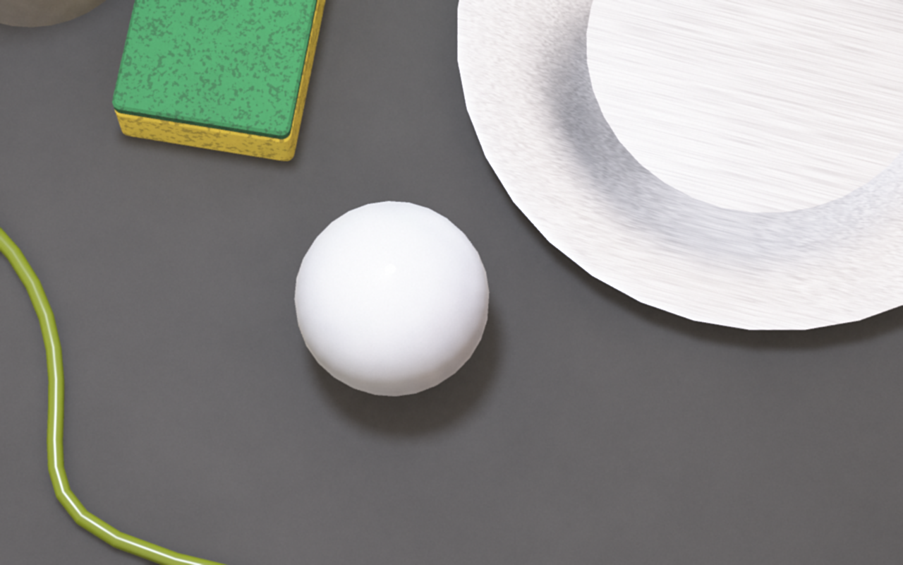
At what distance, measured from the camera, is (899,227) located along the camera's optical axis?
89.7 centimetres

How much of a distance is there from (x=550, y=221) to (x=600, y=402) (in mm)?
66

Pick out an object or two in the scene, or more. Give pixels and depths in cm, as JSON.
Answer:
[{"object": "ball", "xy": [391, 299], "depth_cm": 83.1}]

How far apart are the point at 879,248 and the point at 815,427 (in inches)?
2.67

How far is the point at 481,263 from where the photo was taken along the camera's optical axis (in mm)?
861

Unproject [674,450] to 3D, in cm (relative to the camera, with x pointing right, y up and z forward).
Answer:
(7.8, -5.9, 88.3)

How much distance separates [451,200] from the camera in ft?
2.989

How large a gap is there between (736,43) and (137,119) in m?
0.220

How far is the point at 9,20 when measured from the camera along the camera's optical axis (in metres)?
0.927

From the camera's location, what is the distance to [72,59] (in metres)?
0.927

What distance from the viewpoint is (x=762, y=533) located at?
0.875 m

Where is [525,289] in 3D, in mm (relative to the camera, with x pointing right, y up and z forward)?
(26, -2, 901)

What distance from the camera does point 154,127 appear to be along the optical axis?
90.3 cm

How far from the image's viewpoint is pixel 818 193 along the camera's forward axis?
2.979 feet

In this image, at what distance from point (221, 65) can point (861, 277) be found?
0.784 ft

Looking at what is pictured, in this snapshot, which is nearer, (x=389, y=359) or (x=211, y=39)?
(x=389, y=359)
